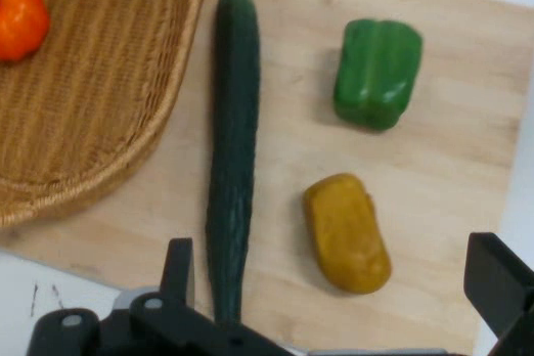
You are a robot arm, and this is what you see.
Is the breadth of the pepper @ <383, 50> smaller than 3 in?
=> Yes.
